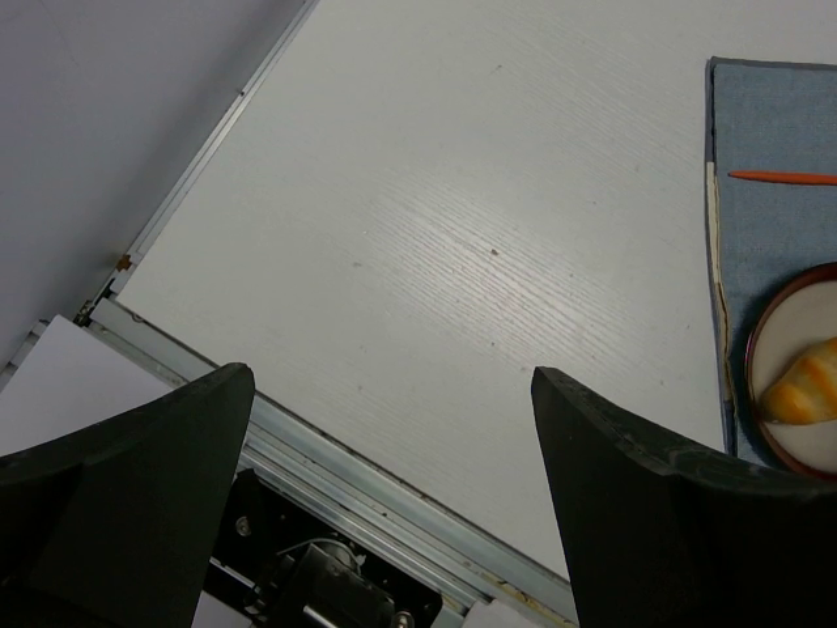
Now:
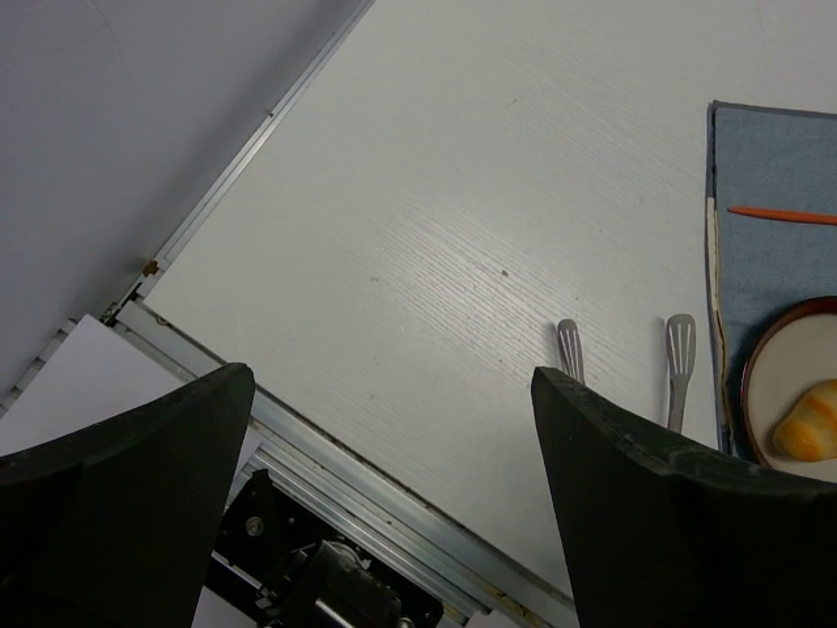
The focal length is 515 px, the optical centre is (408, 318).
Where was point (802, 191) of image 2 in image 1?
[807, 151]
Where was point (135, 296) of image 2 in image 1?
[108, 293]
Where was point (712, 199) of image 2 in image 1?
[711, 164]
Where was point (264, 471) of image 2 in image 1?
[251, 469]
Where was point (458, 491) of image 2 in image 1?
[454, 480]
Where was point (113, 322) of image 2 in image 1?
[87, 321]
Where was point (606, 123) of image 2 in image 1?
[597, 87]
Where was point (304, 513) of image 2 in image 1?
[294, 510]
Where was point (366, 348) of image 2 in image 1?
[353, 337]
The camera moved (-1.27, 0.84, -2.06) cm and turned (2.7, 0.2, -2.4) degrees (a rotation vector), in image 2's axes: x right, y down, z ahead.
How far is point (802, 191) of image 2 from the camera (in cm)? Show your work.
In image 1: (807, 151)
Lens distortion: small
Without the rotation = (807, 151) rotated by (-2.7, -0.2, 2.4) degrees = (805, 194)
Shift in x = 805 − 802 = 3 px, too small to triangulate
Estimated depth ≈ 49.6 cm
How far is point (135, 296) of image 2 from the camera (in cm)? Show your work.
In image 1: (108, 293)
Lens distortion: small
Without the rotation = (108, 293) rotated by (-2.7, -0.2, 2.4) degrees = (107, 305)
Shift in x = 107 − 135 = -28 px
Pixels from centre = 107 − 408 = -301 px
Depth = (focal length × move right − pixels from centre × move ahead) / shift = (515 × (-1.27) − (-301) × (-2.06)) / (-28) = (-654.05 − 620.06) / (-28) = -1274.11 / (-28) = 45.5 cm
